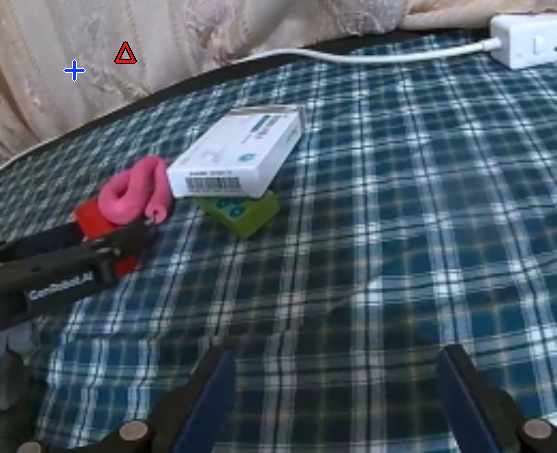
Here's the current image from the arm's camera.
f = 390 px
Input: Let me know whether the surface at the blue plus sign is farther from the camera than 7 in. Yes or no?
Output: Yes
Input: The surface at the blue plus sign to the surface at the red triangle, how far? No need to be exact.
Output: 3 in
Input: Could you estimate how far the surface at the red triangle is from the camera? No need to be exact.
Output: 17 in
